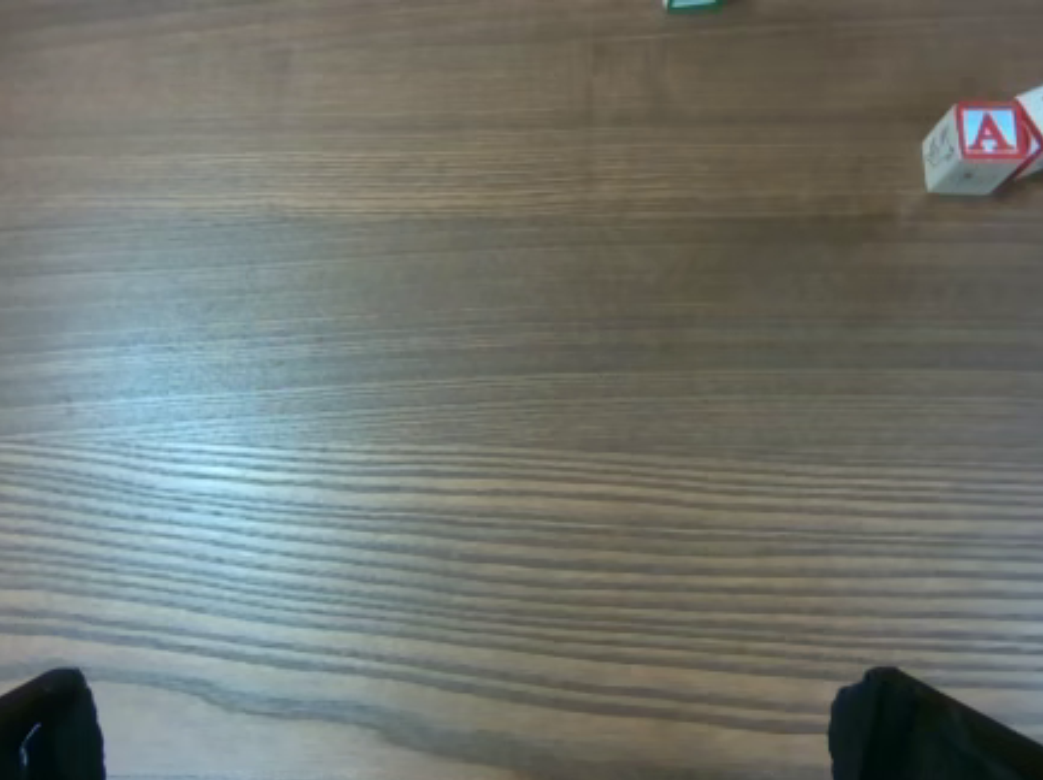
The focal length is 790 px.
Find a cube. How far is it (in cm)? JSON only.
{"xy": [983, 143], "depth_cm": 34.7}
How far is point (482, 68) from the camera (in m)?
0.41
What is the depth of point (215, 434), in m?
0.38
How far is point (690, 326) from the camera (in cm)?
37.4
